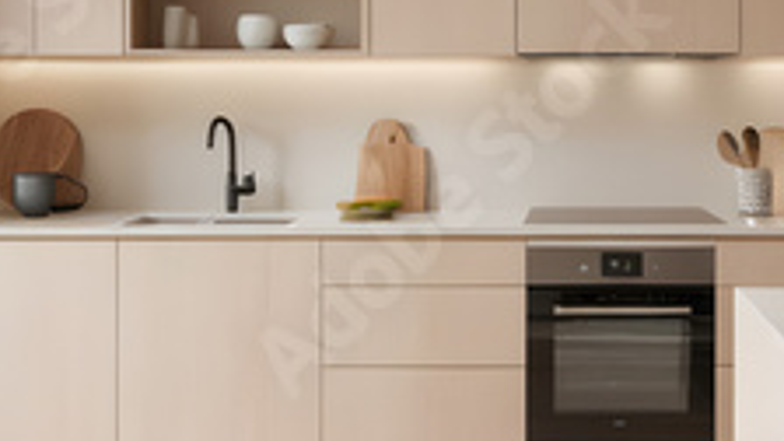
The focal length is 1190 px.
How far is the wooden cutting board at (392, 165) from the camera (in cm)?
407.0
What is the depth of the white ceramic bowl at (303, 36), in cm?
376.4
